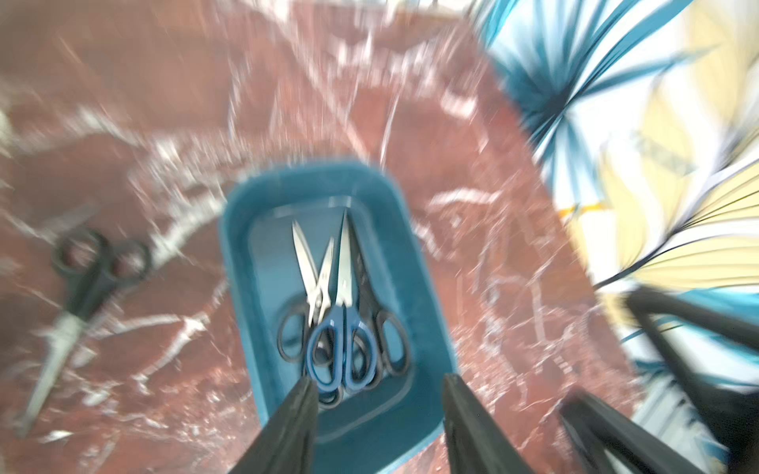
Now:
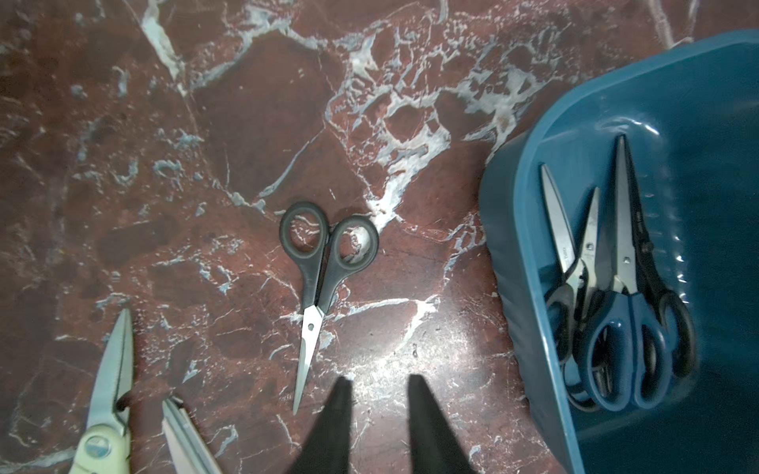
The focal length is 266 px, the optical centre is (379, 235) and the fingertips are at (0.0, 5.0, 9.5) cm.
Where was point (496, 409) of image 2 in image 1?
[255, 422]
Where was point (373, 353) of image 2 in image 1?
[132, 369]
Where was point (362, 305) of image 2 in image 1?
[129, 322]
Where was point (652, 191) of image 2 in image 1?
[370, 246]
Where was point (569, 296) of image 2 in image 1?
[306, 309]
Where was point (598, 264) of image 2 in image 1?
[330, 288]
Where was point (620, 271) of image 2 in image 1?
[340, 289]
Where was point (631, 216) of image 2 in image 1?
[351, 255]
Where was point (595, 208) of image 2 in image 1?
[330, 251]
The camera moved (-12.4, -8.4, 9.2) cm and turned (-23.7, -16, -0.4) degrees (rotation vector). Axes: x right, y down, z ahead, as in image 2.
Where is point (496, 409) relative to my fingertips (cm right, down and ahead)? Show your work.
Same point in image 1: (255, 422)
Lens distortion: small
Without the rotation = (255, 422) rotated by (23.7, 16, 0.4) degrees = (349, 280)
Parallax in x = 349 − 496 = -147 px
Pixels from centre = 349 − 379 = -30 px
Depth = (focal length × move right − pixels from centre × move ahead) ÷ parallax = (266 × (-12.4) − (-30) × 9.2) ÷ (-147) = (-3298.4 − (-276)) ÷ (-147) = -3022.4 ÷ (-147) = 20.6 cm
Right of the camera ≈ 9.0 cm
Down from the camera ≈ 12.7 cm
Offset = (right, down, depth) − fingertips = (9.0, 12.7, 20.6) − (0.0, 5.0, 9.5) = (9.0, 7.7, 11.1) cm
Between the fingers? no
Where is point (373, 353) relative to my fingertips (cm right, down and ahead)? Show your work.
Same point in image 1: (132, 369)
Lens distortion: small
Without the rotation = (132, 369) rotated by (23.7, 16, 0.4) degrees = (259, 236)
Parallax in y = 236 − 353 = -117 px
Pixels from centre = 236 − 235 = 1 px
Depth = (focal length × move down − pixels from centre × move ahead) ÷ parallax = (266 × (-8.4) − 1 × 9.2) ÷ (-117) = (-2234.4 − 9.2) ÷ (-117) = -2243.6 ÷ (-117) = 19.2 cm
Right of the camera ≈ -0.5 cm
Down from the camera ≈ 8.0 cm
Offset = (right, down, depth) − fingertips = (-0.5, 8.0, 19.2) − (0.0, 5.0, 9.5) = (-0.5, 3.0, 9.7) cm
Between the fingers? no
